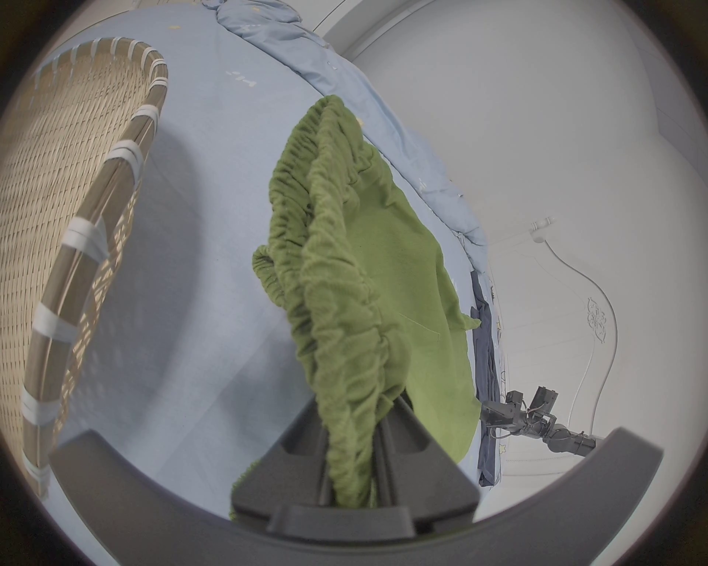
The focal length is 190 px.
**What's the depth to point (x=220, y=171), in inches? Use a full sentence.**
From the viewpoint of this photo, point (x=220, y=171) is 5.0 in away.

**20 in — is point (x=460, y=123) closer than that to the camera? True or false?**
false

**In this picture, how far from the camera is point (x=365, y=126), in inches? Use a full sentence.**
Point (x=365, y=126) sits 14.5 in from the camera.

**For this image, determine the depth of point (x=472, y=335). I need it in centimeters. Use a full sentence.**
The camera sees point (x=472, y=335) at a depth of 50.3 cm.

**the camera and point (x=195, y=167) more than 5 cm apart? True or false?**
true

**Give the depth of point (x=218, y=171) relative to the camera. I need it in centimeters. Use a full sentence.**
Point (x=218, y=171) lies at roughly 12.5 cm from the camera.

